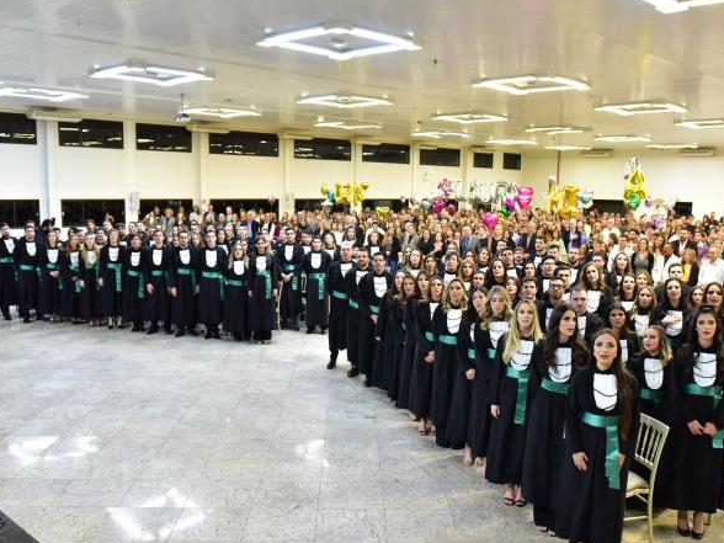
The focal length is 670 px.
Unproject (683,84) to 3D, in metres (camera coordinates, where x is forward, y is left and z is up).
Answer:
(11.38, -5.51, 3.20)

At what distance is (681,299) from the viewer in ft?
23.4

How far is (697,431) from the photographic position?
4746 mm

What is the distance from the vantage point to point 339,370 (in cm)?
932

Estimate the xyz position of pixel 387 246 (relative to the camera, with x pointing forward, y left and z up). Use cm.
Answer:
(1357, -51, 50)

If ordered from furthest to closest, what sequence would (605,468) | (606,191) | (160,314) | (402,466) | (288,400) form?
1. (606,191)
2. (160,314)
3. (288,400)
4. (402,466)
5. (605,468)

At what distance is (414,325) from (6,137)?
57.1 feet

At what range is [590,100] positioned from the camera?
44.8 feet

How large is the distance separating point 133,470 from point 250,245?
5.78m

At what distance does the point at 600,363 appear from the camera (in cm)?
431

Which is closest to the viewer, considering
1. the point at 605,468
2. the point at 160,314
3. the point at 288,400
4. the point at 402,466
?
the point at 605,468

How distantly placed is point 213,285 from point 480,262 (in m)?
4.37

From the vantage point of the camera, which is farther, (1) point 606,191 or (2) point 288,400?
(1) point 606,191

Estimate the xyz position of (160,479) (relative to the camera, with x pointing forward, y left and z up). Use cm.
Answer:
(576, 173, -179)

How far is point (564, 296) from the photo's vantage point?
7738 mm

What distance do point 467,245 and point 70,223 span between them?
1359 cm

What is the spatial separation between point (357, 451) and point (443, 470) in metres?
0.88

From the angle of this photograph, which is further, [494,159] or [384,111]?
[494,159]

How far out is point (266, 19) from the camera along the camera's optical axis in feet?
25.0

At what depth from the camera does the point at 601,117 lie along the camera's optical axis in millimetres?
16844

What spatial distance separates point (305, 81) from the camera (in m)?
12.4

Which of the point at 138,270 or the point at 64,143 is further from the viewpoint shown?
the point at 64,143

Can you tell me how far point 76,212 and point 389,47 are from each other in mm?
16004
